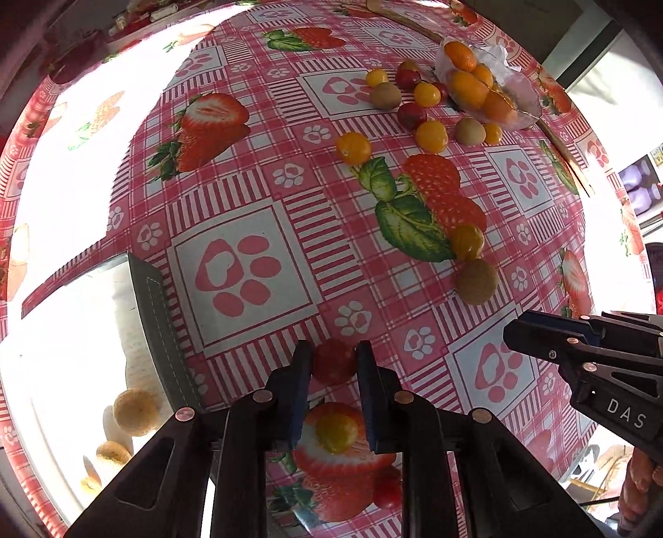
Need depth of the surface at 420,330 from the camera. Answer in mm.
137
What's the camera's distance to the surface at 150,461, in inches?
1.7
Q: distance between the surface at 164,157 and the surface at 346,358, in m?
0.181
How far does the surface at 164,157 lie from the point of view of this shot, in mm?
139
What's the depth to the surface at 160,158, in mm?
138
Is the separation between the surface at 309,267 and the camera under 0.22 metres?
yes
